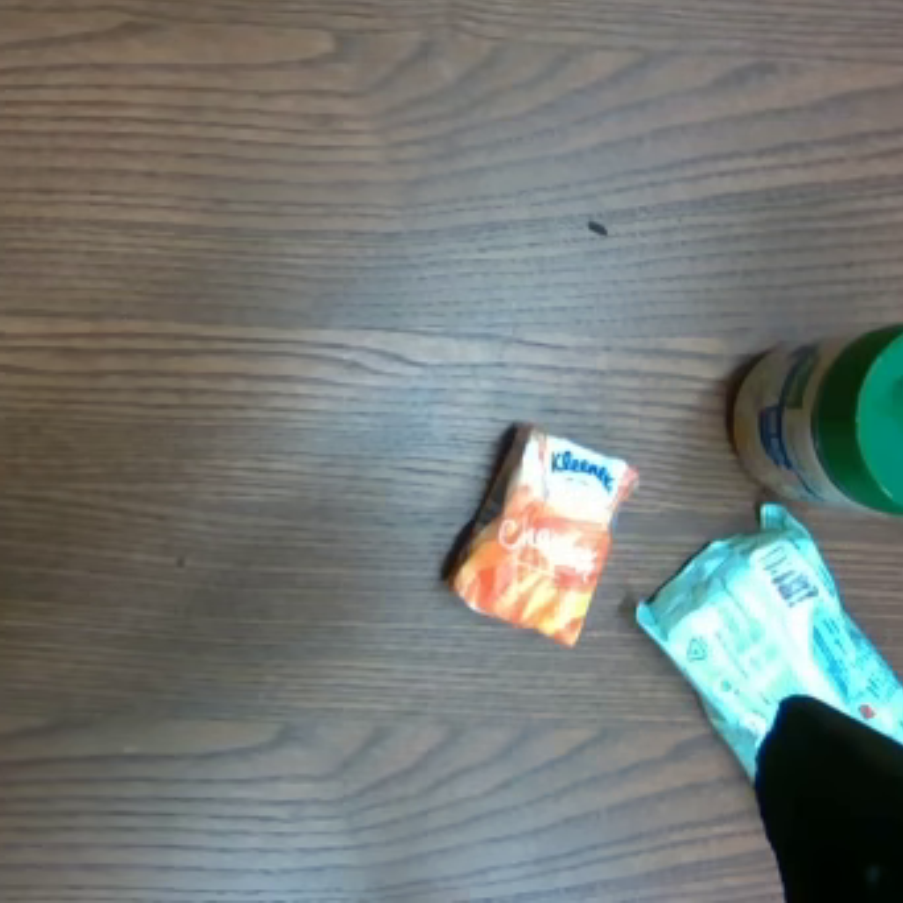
- How much lateral travel brings the tool tip in line with the green-lidded jar in mm?
= 177 to the right
- how much further forward from the fingertips to the orange tissue pack
(Unit: mm) Digits only.
= 204
- How much farther forward along the approach axis is the green-lidded jar than the fingertips in mm? Digits only.
= 180
- Tell me whether the orange tissue pack is left or right of the end effector.
= right
